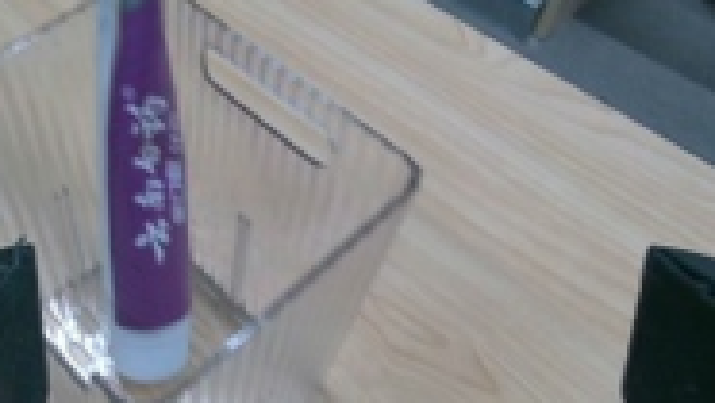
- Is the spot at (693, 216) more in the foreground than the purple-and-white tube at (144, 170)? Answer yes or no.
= No
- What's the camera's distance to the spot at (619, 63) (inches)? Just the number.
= 56.9
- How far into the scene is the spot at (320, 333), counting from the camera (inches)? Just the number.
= 7.7
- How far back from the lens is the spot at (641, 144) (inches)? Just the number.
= 15.1
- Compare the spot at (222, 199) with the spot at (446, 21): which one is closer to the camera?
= spot at (222, 199)
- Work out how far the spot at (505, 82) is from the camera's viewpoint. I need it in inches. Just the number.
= 15.6
